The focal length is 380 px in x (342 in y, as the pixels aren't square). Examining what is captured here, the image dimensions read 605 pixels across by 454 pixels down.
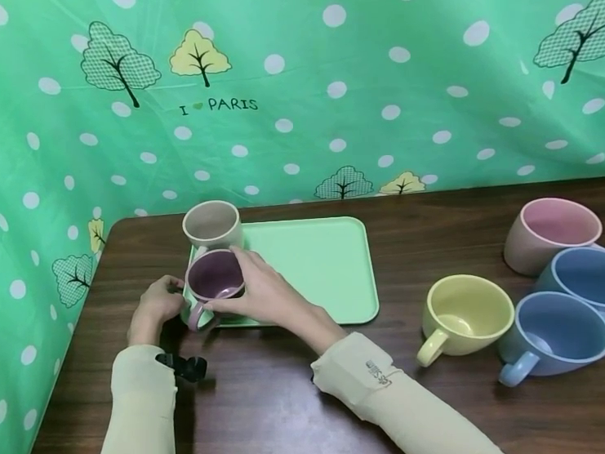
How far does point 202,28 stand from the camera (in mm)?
452

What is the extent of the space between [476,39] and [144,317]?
52.1 centimetres

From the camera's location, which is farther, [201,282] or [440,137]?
[440,137]

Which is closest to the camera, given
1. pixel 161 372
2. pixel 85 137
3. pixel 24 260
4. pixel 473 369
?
pixel 161 372

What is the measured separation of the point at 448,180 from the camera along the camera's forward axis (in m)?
0.712

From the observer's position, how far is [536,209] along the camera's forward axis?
0.553 meters

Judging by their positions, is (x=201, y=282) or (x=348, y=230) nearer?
(x=201, y=282)

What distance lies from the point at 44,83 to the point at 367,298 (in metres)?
0.562

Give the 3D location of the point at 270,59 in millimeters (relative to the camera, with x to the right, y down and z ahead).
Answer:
(-42, -235, 491)

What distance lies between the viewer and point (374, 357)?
393mm

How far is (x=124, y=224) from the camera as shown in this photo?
757 millimetres

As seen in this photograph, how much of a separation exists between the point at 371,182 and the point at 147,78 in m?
0.407

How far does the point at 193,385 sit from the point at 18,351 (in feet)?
0.738

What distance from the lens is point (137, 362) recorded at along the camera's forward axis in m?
0.405

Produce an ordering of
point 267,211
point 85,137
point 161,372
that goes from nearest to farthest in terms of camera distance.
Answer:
1. point 161,372
2. point 85,137
3. point 267,211

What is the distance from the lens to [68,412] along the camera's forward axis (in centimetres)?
49.3

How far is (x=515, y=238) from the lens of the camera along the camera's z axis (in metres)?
0.572

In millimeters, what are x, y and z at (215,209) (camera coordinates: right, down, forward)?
(-137, -30, 585)

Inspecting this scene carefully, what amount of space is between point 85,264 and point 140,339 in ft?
0.910

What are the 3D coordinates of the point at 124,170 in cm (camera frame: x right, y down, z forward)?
(-31.5, -11.1, 64.9)

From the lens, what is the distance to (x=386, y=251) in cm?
63.2

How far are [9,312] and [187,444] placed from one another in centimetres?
28.6

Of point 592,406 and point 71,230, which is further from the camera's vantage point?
point 71,230
